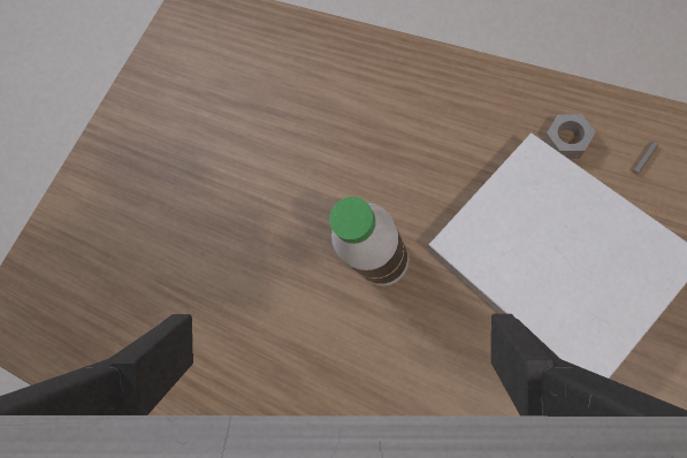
Which side would I find the box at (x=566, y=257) on relative to my fingers, left or right? Use a full sentence.
To grasp the box, the jaws have to slide right.
Do you need to move left to be aligned with the driver bit?
nope
For the hand to aim right at the nut, up or down according to its camera? Use a full sentence.
To be aimed dead at the nut, I should move in my camera view up.
How far in front of the end effector tip, along its axis, is the bottle? A rough figure will do. Use a full sentence.
Along where the gripper points, the separation between its tips and the bottle is 20 cm.
Distance the end effector must still advance to draw level with the nut? A rough figure will do. Use a full sentence.
Looking down the gripper's axis, the fingertips are behind the nut by 34 cm.
How far away from the viewer does the driver bit sit? A rough figure will do. Use a full sentence.
From the lens, the driver bit is about 45 cm away.
